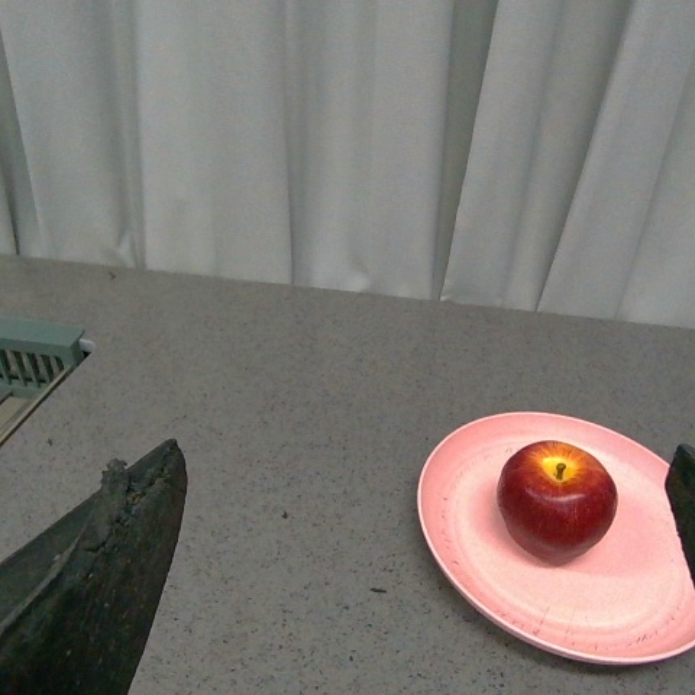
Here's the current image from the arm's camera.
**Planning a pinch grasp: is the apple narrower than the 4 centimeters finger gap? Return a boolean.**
false

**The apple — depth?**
roughly 38.5 centimeters

